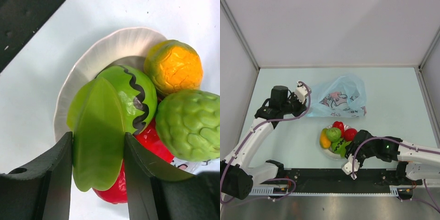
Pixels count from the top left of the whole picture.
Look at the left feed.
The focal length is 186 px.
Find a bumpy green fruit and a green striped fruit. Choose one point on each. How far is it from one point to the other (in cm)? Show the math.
Bumpy green fruit: at (195, 123), depth ≈ 16.0 cm
Green striped fruit: at (136, 94), depth ≈ 17.7 cm
Gap in the image plane ≈ 5.5 cm
Depth gap = 17.7 − 16.0 = 1.7 cm
Straight-line distance = √(gap in the image plane² + depth gap²) = √(5.5² + 1.7²) = 5.8 cm
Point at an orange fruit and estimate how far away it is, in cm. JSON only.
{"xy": [174, 66], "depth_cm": 18.7}
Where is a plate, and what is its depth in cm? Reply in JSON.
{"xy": [94, 57], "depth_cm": 18.5}
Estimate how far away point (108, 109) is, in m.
0.132
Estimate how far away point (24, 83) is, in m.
0.195
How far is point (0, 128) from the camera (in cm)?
19.9
